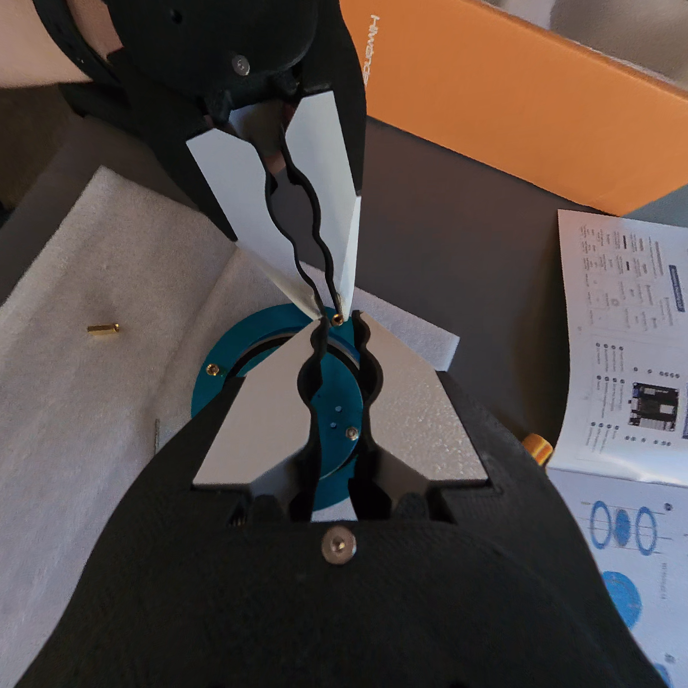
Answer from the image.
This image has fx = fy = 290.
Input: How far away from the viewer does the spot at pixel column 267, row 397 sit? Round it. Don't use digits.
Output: three inches
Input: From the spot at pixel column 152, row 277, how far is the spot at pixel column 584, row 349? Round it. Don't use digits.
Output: twelve inches
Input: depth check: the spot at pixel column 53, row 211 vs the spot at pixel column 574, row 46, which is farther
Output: the spot at pixel column 53, row 211
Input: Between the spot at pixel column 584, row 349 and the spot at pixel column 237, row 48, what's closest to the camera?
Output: the spot at pixel column 237, row 48
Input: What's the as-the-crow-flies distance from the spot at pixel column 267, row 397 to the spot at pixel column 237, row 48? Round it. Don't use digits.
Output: five inches
